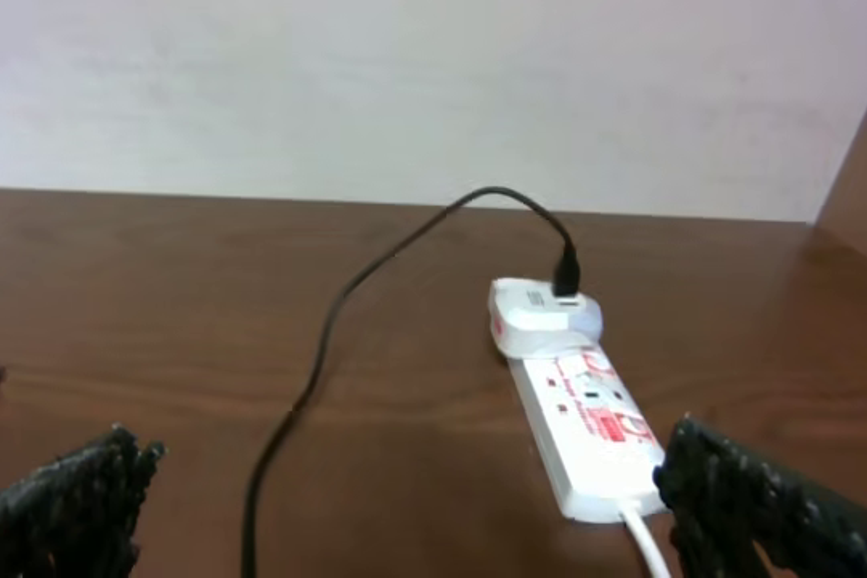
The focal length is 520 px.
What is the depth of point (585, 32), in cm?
52.8
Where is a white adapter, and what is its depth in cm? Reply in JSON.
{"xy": [599, 448], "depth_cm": 27.9}
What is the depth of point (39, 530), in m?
0.069
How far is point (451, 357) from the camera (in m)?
0.379
